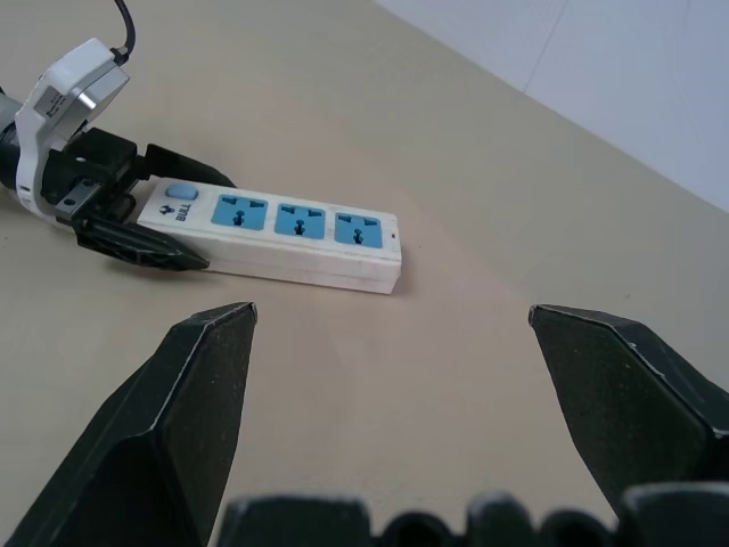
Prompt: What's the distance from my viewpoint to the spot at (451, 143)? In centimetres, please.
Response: 49.1 cm

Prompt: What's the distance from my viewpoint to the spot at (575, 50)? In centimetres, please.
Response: 53.6 cm

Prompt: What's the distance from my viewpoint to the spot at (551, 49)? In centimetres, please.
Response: 55.4 cm

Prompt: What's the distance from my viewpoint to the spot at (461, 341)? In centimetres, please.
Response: 30.2 cm

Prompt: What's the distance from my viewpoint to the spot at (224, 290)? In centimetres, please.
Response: 29.2 cm

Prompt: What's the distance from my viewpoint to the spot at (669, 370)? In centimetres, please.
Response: 6.5 cm

